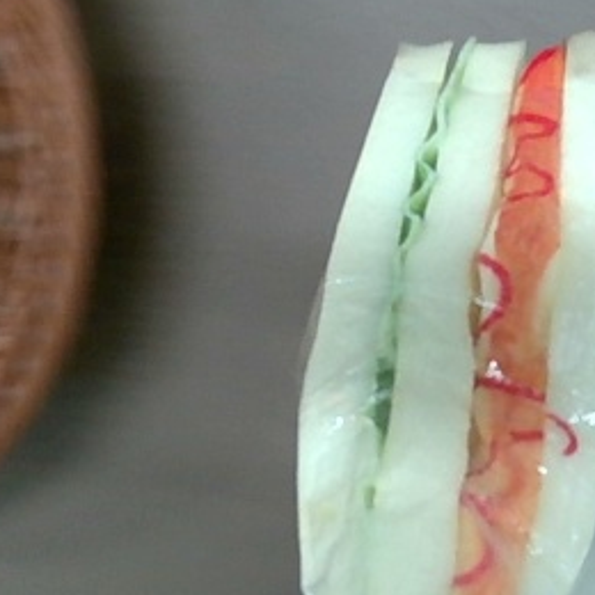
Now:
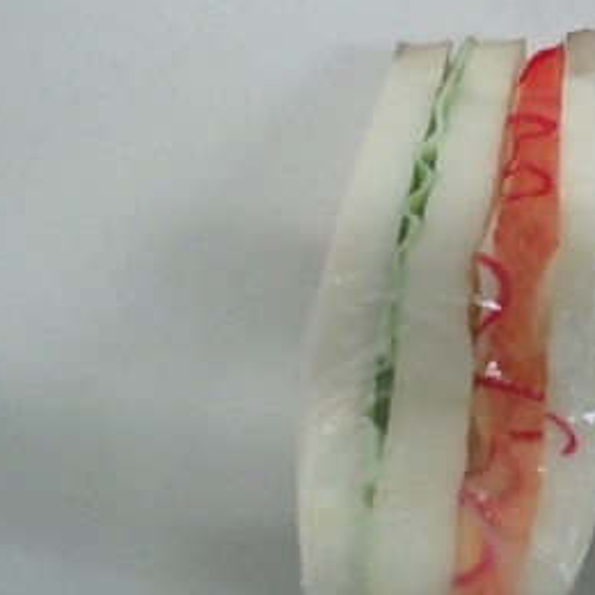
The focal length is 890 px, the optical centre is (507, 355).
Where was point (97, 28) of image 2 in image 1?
out of view
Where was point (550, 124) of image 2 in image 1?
moved
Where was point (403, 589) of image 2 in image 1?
moved
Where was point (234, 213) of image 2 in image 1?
out of view
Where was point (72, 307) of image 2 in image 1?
out of view
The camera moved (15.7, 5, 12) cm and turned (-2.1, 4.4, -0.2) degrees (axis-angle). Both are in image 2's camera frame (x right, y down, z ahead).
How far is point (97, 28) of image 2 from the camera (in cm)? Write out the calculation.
Match in image 1: out of view, so can't triangulate
Depth by eye ≈ 19.4 cm
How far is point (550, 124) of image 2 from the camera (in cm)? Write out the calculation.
Match in image 1: it moved, so can't triangulate
Depth by eye ≈ 16.0 cm
